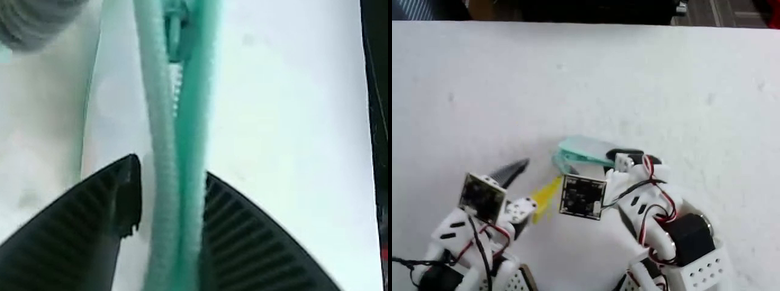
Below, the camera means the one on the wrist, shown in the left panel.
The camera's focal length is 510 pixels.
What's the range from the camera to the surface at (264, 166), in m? 0.401 m
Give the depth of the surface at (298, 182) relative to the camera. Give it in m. 0.433 m
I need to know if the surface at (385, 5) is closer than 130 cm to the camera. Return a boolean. true
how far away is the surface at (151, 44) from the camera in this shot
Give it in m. 0.115 m
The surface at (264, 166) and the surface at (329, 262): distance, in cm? 12.9 cm
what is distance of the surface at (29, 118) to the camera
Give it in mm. 264 mm
